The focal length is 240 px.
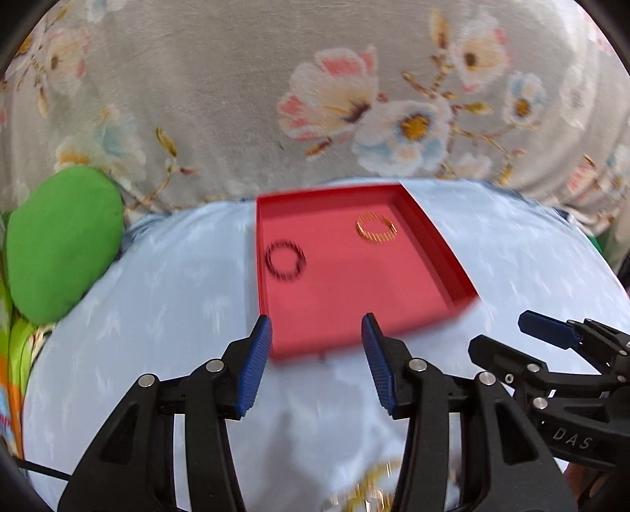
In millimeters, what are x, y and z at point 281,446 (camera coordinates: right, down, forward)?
(-30, 171, 165)

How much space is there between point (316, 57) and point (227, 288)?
37.3 centimetres

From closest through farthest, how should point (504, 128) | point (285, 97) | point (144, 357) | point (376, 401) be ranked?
point (376, 401)
point (144, 357)
point (285, 97)
point (504, 128)

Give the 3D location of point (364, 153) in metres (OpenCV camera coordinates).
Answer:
(0.098, -0.206, 0.450)

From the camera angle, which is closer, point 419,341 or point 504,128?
point 419,341

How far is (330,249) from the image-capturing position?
346mm

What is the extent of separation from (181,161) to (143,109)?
13.6 centimetres

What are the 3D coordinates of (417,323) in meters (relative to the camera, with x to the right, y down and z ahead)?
(0.102, 0.067, 0.220)

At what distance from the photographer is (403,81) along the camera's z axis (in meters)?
0.322

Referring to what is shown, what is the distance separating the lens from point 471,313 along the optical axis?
26.6cm

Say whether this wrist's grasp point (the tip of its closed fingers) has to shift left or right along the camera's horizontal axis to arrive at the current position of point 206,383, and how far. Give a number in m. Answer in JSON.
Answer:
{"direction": "left", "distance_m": 0.034}

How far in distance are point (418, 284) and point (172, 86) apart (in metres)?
0.488

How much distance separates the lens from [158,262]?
33.4 centimetres

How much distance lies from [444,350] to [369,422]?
0.392 ft

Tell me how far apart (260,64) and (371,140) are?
0.251 meters

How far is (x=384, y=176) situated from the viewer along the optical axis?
0.502 m

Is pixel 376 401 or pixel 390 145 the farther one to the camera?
pixel 390 145

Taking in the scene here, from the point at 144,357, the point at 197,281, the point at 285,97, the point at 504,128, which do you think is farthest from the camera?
the point at 504,128

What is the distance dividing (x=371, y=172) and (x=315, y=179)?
4.80 inches

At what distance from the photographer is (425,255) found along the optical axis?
334 mm

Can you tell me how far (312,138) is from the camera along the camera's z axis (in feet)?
1.341

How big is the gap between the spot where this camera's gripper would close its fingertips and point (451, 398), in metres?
0.084

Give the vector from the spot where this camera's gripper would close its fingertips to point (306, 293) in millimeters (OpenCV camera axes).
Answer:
(-11, 12, 165)

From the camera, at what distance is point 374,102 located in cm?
36.1

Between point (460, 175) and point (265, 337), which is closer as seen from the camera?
point (265, 337)

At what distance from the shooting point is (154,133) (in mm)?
329

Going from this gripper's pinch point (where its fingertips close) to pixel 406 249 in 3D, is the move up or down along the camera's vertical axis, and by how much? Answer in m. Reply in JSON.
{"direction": "up", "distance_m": 0.044}
